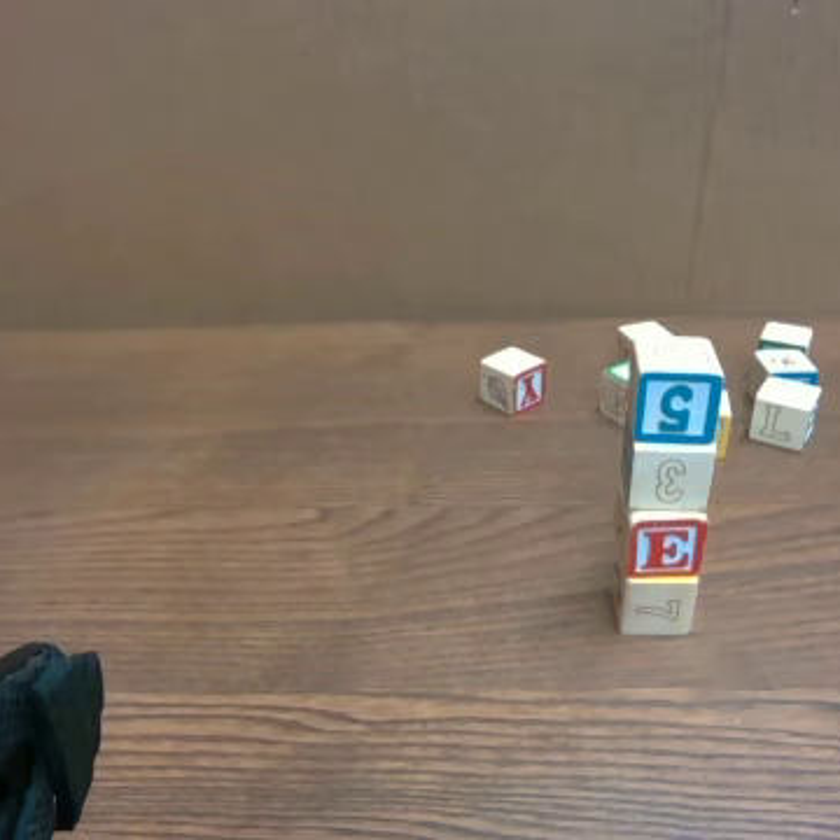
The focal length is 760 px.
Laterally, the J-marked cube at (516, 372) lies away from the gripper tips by 0.04 metres to the right.
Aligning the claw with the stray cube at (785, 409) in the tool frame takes 0.19 metres to the right and 0.11 metres down.
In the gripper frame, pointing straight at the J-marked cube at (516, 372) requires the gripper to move down.
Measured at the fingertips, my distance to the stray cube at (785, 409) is 0.39 metres.
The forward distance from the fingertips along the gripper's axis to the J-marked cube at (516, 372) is 0.36 metres.
